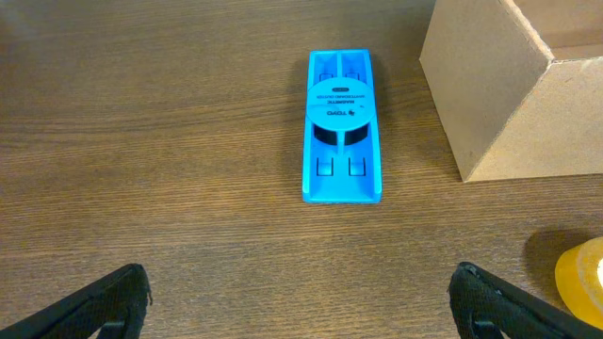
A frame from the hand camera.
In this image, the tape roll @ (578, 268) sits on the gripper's right.
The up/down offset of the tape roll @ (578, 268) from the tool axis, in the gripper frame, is 0.046 m down.
